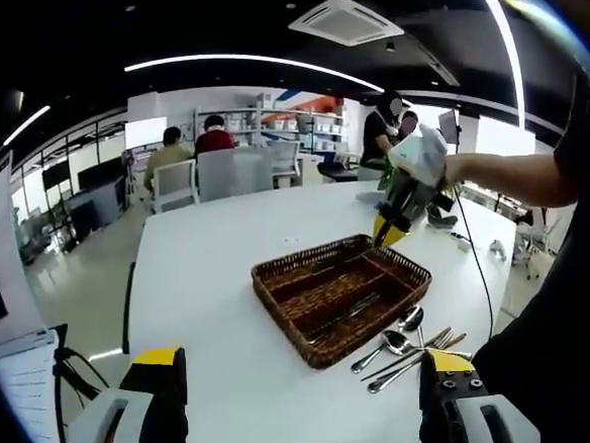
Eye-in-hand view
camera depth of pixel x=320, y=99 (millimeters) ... 5836
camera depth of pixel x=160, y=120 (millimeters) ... 2256
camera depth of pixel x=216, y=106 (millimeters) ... 4602
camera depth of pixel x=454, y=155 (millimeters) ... 256
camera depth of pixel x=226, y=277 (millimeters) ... 475
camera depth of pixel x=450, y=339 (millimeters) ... 289
